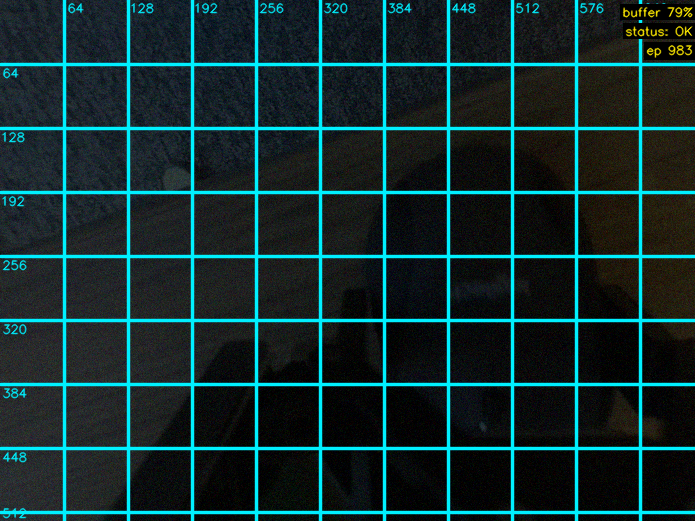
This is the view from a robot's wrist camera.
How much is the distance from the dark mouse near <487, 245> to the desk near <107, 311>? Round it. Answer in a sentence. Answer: The direct distance between the dark mouse near <487, 245> and the desk near <107, 311> works out to 15 centimeters.
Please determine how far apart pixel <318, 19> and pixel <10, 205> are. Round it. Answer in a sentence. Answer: The vector from pixel <318, 19> to pixel <10, 205> has a length of 74 centimeters.
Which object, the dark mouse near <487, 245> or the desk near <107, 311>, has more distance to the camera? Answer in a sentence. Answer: Comparing the dark mouse near <487, 245> with the desk near <107, 311>, the object at greater depth is the desk.
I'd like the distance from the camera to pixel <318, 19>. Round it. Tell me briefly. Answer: The image puts pixel <318, 19> at a depth of 87 centimeters.
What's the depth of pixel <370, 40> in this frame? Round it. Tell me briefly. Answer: Pixel <370, 40> is at a depth of 86 centimeters.
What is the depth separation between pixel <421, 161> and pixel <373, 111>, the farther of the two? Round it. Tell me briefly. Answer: The range offset of pixel <373, 111> beyond pixel <421, 161> is 75 centimeters.
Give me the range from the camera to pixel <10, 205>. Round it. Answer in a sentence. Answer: The estimated depth of pixel <10, 205> from the camera is 114 centimeters.
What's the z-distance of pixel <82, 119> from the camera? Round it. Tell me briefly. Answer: The camera is separated from pixel <82, 119> by 102 centimeters.
